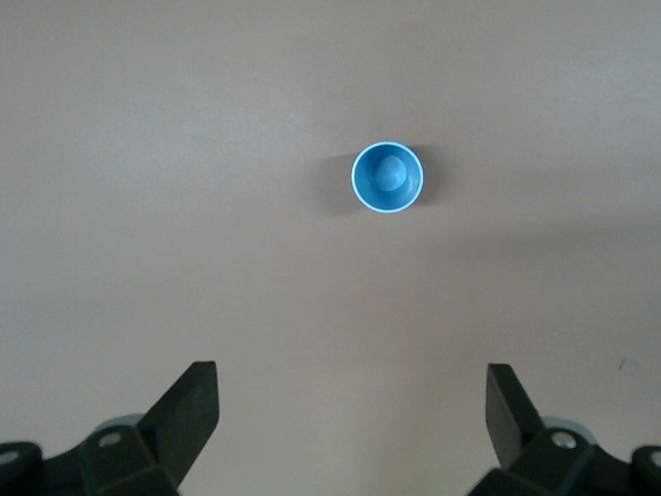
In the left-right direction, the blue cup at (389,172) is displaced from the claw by 2.1 cm right.
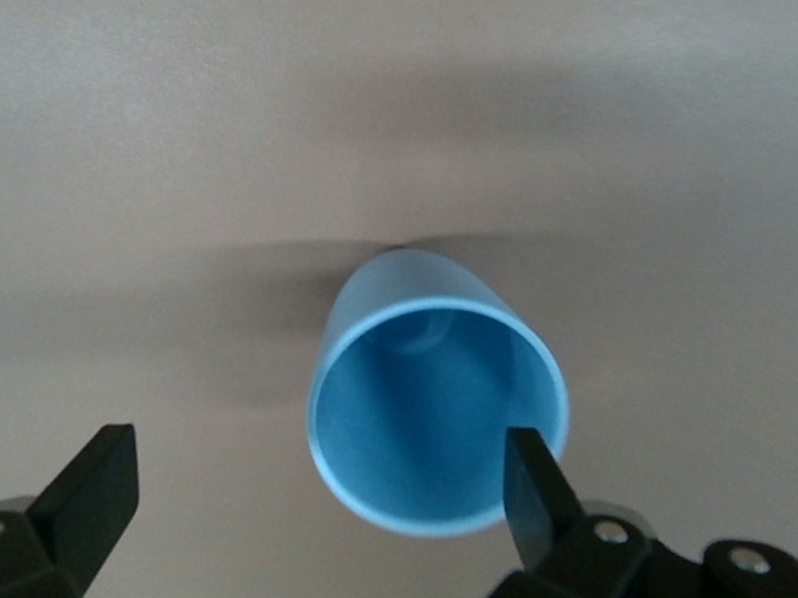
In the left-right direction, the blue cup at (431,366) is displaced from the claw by 4.1 cm right.
